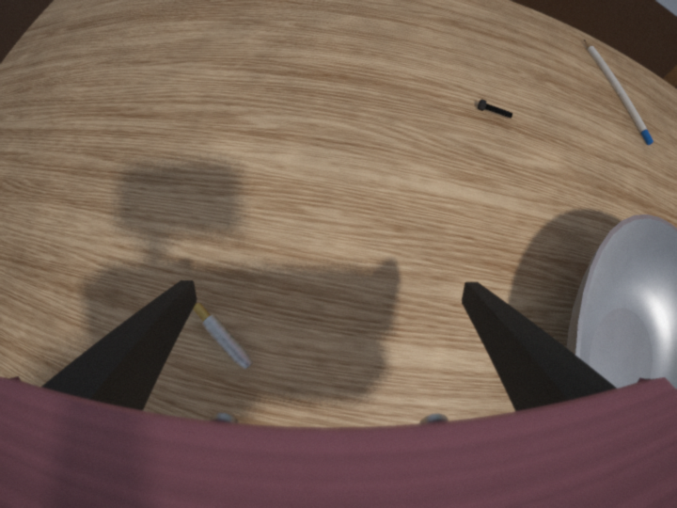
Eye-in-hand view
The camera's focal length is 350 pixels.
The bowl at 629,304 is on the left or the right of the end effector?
right
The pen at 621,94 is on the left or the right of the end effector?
right
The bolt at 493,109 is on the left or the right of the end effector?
right
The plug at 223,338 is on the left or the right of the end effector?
left
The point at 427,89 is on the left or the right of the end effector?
right
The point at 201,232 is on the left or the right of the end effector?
left
